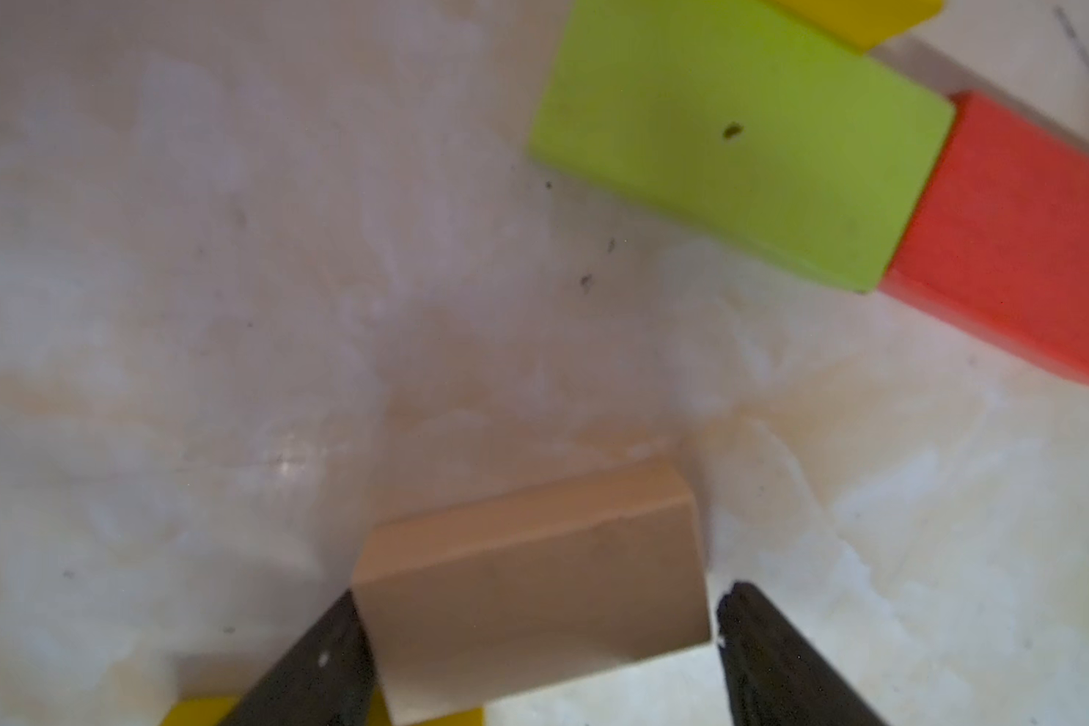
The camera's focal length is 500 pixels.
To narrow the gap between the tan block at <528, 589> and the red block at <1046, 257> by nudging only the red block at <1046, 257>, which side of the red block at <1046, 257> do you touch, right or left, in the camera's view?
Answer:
right
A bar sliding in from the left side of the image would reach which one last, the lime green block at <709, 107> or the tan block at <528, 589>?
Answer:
the lime green block
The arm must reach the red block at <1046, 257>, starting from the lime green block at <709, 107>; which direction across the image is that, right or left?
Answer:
right
